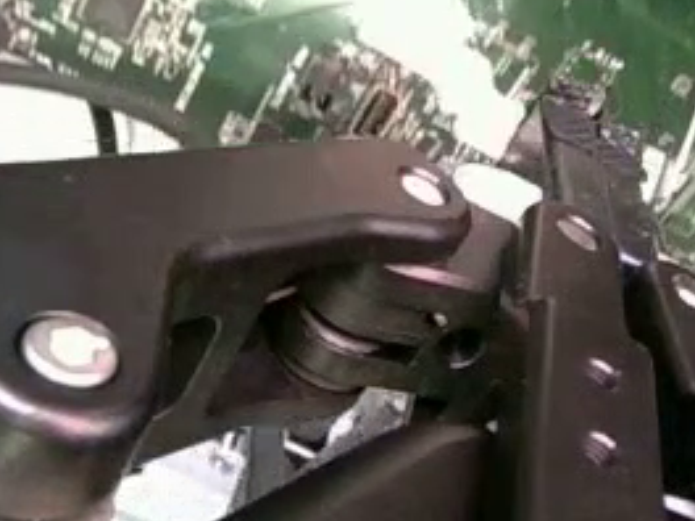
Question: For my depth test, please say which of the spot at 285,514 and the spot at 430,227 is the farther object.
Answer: The spot at 430,227.

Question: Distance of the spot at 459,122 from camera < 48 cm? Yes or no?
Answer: Yes.

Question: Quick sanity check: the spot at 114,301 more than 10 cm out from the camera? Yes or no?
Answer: No.

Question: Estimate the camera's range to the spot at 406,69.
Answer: About 22.4 cm.

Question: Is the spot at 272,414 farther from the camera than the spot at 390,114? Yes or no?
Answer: No.

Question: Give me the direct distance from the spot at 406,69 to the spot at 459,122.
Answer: About 1.6 cm.

